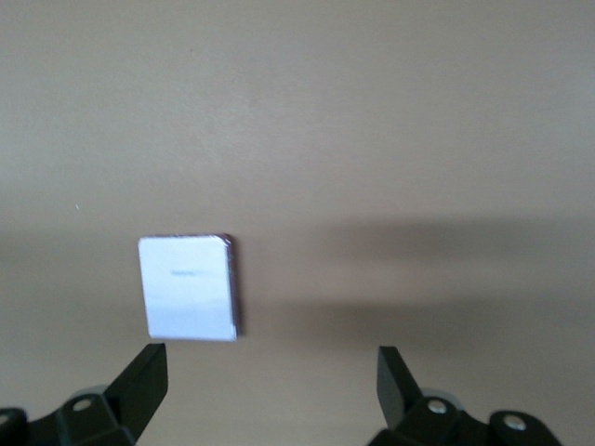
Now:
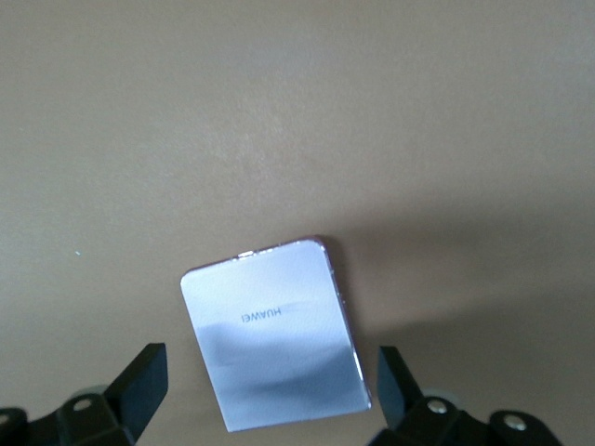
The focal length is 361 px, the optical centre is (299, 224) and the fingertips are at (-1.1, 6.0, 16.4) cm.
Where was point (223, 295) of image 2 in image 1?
[162, 257]
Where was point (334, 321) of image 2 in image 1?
[221, 285]
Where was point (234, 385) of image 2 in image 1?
[159, 309]
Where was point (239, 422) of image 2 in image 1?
[157, 331]
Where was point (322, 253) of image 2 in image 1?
[223, 246]
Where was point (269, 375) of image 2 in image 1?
[179, 308]
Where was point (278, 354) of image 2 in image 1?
[187, 297]
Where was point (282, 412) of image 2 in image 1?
[183, 330]
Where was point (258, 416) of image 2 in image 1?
[169, 330]
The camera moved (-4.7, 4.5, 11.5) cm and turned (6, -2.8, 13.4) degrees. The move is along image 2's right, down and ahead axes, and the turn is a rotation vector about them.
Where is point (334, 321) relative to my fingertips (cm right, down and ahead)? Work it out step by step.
Same point in image 1: (221, 285)
Lens distortion: small
With the camera's turn undone = (221, 285) rotated by (-6, 2.8, -13.4) degrees = (258, 339)
Shift in x = 258 - 334 = -76 px
Pixels from centre = 258 - 299 = -41 px
Depth = (focal length * move right - pixels from centre * move ahead) / shift = (361 * (-4.7) - (-41) * 11.5) / (-76) = (-1696.7 - (-471.5)) / (-76) = -1225.2 / (-76) = 16.1 cm
Right of the camera = (x - centre x) * depth / focal length = (334 - 299) * 16.1 / 361 = 1.6 cm
Down from the camera = (y - centre y) * depth / focal length = (321 - 224) * 16.1 / 361 = 4.3 cm
Offset = (right, down, depth) - fingertips = (1.6, 4.3, 16.1) - (-1.1, 6.0, 16.4) = (2.7, -1.7, -0.3) cm
Between the fingers? maybe
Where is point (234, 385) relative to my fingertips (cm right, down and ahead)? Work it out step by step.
Same point in image 1: (159, 309)
Lens distortion: small
With the camera's turn undone = (159, 309) rotated by (-6, 2.8, -13.4) degrees = (202, 377)
Shift in x = 202 - 234 = -32 px
Pixels from centre = 202 - 299 = -97 px
Depth = (focal length * move right - pixels from centre * move ahead) / shift = (361 * (-4.7) - (-97) * 11.5) / (-32) = (-1696.7 - (-1115.5)) / (-32) = -581.2 / (-32) = 18.2 cm
Right of the camera = (x - centre x) * depth / focal length = (234 - 299) * 18.2 / 361 = -3.3 cm
Down from the camera = (y - centre y) * depth / focal length = (385 - 224) * 18.2 / 361 = 8.1 cm
Offset = (right, down, depth) - fingertips = (-3.3, 8.1, 18.2) - (-1.1, 6.0, 16.4) = (-2.2, 2.1, 1.8) cm
Between the fingers? no
